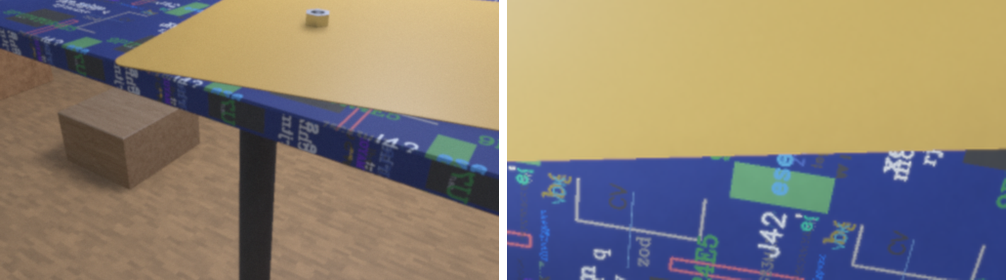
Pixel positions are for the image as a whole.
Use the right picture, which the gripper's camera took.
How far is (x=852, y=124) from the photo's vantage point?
367 mm

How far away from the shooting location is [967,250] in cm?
39.5

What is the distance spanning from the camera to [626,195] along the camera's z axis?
40.1cm

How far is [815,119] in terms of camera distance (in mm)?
368

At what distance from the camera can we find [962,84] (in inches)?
13.84

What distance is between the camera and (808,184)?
38.6cm

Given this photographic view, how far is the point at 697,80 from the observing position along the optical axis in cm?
36.5
